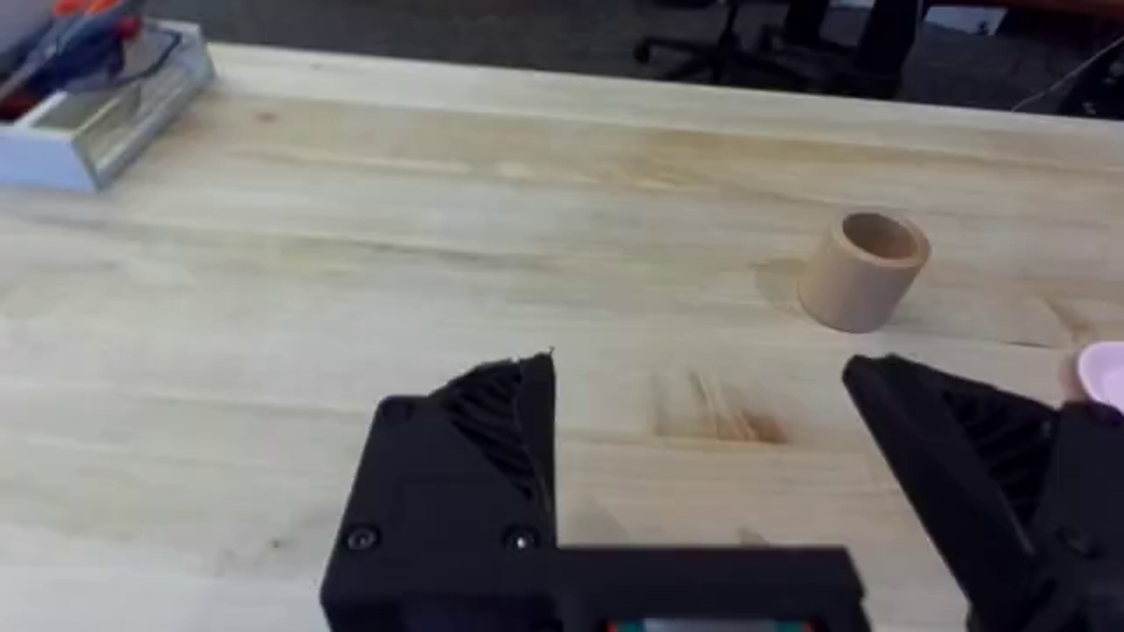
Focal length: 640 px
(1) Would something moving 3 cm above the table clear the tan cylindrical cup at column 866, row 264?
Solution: No.
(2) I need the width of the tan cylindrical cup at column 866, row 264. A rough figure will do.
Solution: Just about 6 cm.
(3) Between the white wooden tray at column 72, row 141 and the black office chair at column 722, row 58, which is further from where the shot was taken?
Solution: The black office chair is further away.
